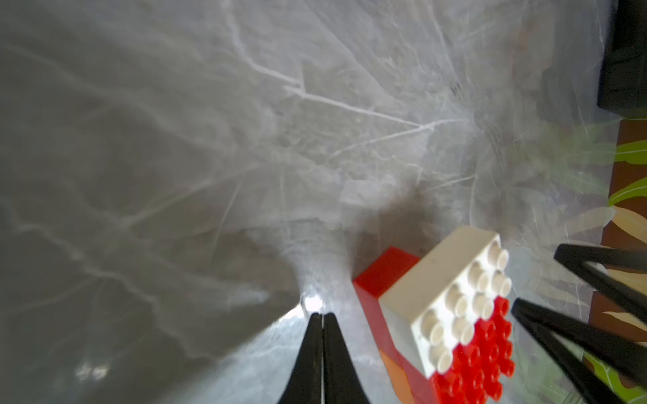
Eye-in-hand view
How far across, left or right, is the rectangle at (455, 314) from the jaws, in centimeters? 5.7 centimeters to the right
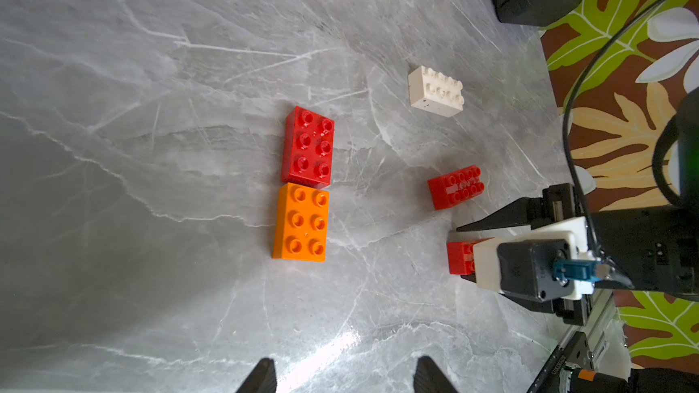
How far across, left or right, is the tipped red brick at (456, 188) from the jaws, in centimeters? 11.8 centimeters to the right
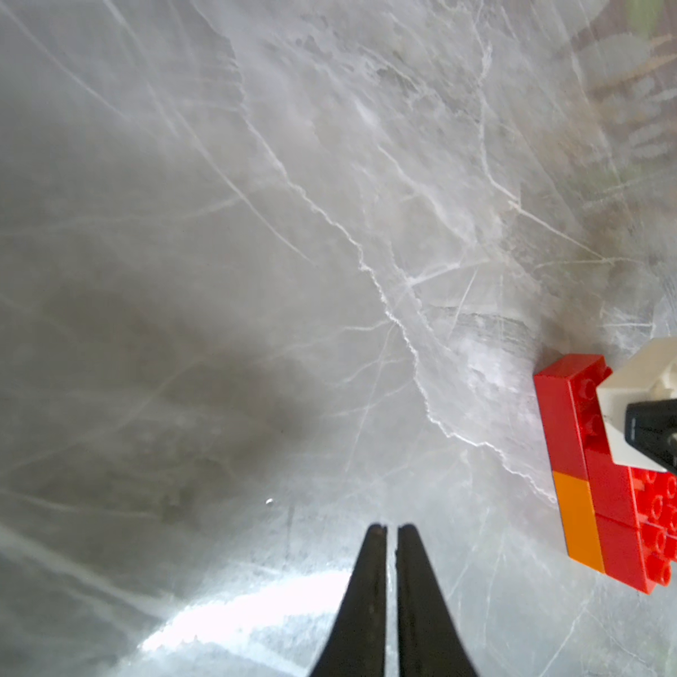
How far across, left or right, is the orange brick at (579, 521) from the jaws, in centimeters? 9.5 centimeters to the right
